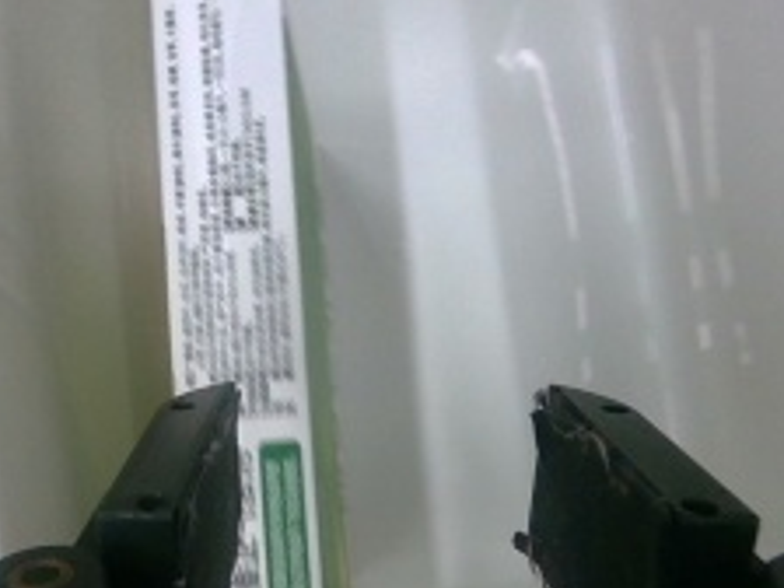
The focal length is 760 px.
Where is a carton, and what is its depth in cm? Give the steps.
Position in the image: (229, 204)
Edge pixels: (169, 337), (305, 328)
Size in the image = sqrt((305 - 169)^2 + (337 - 328)^2) = 136 px
Real size ≈ 2.7 cm
Depth = focal length * real size / size in the image = 760 * 2.7 / 136 = 15.1 cm
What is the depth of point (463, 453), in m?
0.25
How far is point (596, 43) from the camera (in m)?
0.25
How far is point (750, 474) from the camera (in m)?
0.24
